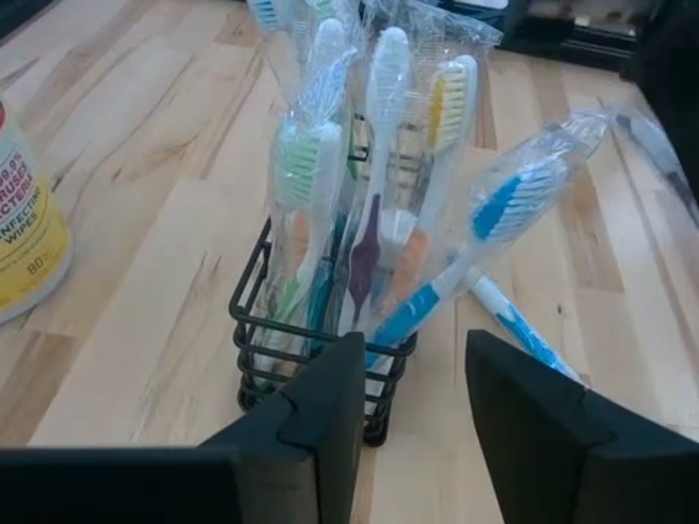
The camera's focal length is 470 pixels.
real distance the spot at (382,467) to the spot at (533,251): 20.8 centimetres.
real distance the spot at (427,303) to the spot at (223,224): 22.1 centimetres.
real distance the spot at (637,300) to the spot at (357,70): 29.8 centimetres.
depth at the spot at (526,293): 33.5 centimetres.
closer one (the spot at (382,467), the spot at (533,251)): The spot at (382,467).
closer to camera (the spot at (223,224) vs the spot at (357,70)): The spot at (357,70).
the spot at (427,303) vs the spot at (637,300) closest: The spot at (427,303).
